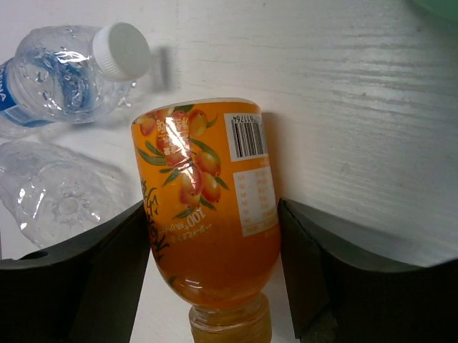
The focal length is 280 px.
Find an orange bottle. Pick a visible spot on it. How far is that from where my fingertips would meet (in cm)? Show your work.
Where the fingertips would meet: pixel (217, 207), depth ≈ 14.9 cm
Orange bottle: pixel (201, 150), depth ≈ 10.6 cm
Forward = object depth − fingertip depth = 10.6 − 14.9 = -4.3 cm
Right of the fingertips ≈ -0.4 cm
Down from the fingertips ≈ -2.6 cm
Straight-line distance = √(forward² + right² + down²) = √((-4.3)² + (-0.4)² + (-2.6)²) = 5.0 cm
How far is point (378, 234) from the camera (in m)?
0.13
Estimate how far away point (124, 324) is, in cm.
10.2
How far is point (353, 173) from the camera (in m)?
0.13
